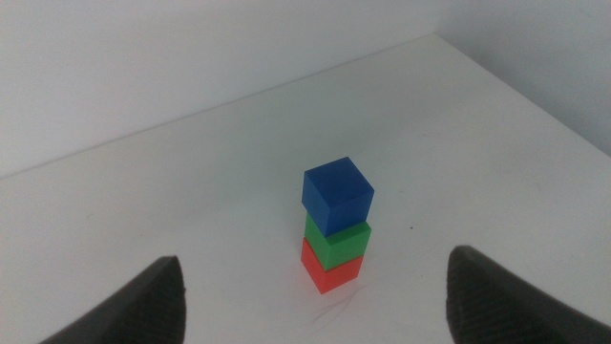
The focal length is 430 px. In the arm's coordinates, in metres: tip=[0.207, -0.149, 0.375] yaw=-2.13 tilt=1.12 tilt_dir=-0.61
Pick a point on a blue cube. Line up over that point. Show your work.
Blue cube: pixel (338, 190)
Where the gripper would land: below the picture
Error right in the picture ~ 0.044 m
Error up in the picture ~ 0.202 m
Picture right, in the arm's axes = (cos(yaw), sin(yaw)) = (cos(-2.13), sin(-2.13)) = (-0.531, -0.848)
Picture up, in the arm's axes = (-sin(yaw), cos(yaw)) = (0.848, -0.531)
Move = error right * picture right + error up * picture up = 0.044 * (-0.531, -0.848) + 0.202 * (0.848, -0.531) = (0.148, -0.145) m
Target = tip + move = (0.207, -0.149) + (0.148, -0.145) = (0.355, -0.294) m
Length of the move = sqrt(0.148**2 + (-0.145)**2) = 0.207 m
Lined up to begin with (within 0.02 m)? 0.207 >= 0.02, so no
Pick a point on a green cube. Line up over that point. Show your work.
Green cube: pixel (340, 247)
Where the gripper would land: below the picture
Error right in the picture ~ 0.053 m
Error up in the picture ~ 0.183 m
Picture right, in the arm's axes = (cos(yaw), sin(yaw)) = (cos(-2.13), sin(-2.13)) = (-0.531, -0.848)
Picture up, in the arm's axes = (-sin(yaw), cos(yaw)) = (0.848, -0.531)
Move = error right * picture right + error up * picture up = 0.053 * (-0.531, -0.848) + 0.183 * (0.848, -0.531) = (0.127, -0.142) m
Target = tip + move = (0.207, -0.149) + (0.127, -0.142) = (0.334, -0.291) m
Length of the move = sqrt(0.127**2 + (-0.142)**2) = 0.191 m
Lined up to begin with (within 0.02 m)? 0.191 >= 0.02, so no
